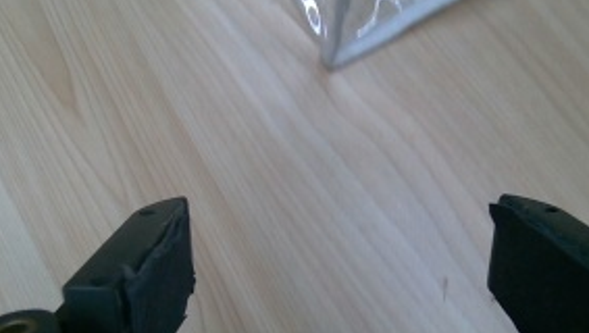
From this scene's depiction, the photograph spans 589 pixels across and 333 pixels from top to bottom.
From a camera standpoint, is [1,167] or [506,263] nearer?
[506,263]

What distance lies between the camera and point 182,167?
8.10 inches

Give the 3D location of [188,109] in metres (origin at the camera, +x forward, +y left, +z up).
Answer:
(0.216, 0.050, 0.027)

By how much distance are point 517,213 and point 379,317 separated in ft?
0.39

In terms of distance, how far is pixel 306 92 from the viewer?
0.742 ft

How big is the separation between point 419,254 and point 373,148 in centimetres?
5.5

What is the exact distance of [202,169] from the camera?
0.678 ft

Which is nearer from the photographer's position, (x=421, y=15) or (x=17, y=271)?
(x=17, y=271)

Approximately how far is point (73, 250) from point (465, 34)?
0.23 meters

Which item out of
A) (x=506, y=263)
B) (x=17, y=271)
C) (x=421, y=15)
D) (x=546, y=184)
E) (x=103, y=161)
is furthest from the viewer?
(x=421, y=15)

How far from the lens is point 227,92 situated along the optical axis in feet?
0.73

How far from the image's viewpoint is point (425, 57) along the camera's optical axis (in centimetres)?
24.3

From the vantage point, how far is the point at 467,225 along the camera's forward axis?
0.694 feet

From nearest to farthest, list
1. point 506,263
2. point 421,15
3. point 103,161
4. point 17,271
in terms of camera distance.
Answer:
point 506,263, point 17,271, point 103,161, point 421,15

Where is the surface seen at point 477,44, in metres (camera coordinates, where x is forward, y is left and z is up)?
(0.250, -0.101, 0.067)

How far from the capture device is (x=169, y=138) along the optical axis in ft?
0.69

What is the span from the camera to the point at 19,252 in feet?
0.60

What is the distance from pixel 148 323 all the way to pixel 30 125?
0.553ft

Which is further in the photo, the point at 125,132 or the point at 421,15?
the point at 421,15

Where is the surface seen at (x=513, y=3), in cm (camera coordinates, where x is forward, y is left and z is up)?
(26.4, -12.7, 9.5)

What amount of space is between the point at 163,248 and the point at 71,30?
18.6 cm

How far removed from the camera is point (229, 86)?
222 mm

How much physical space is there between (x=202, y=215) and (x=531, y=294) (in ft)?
0.47
